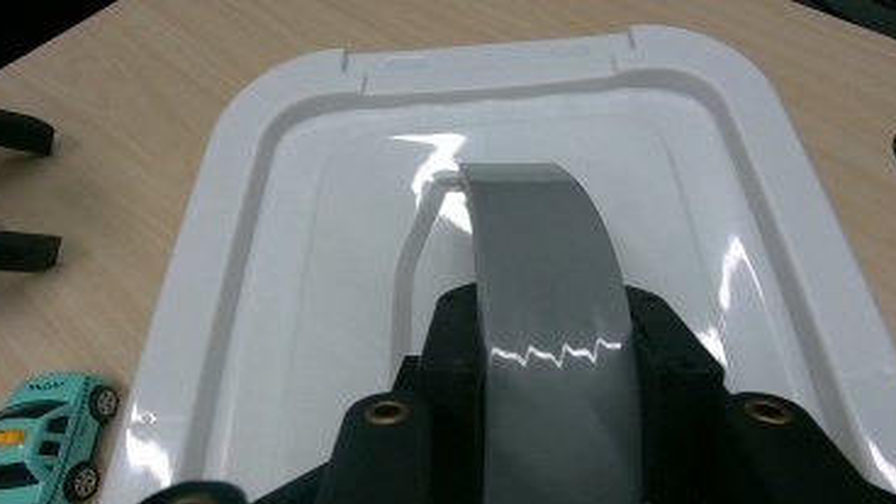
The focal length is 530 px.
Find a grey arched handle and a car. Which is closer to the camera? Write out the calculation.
Grey arched handle: pixel (546, 303), depth ~ 8.8 cm
Car: pixel (45, 446), depth ~ 22.7 cm
Compare the depths: 8.8 < 22.7
Closer: grey arched handle
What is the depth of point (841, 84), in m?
0.336
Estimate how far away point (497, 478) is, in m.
0.079
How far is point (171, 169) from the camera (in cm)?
32.9
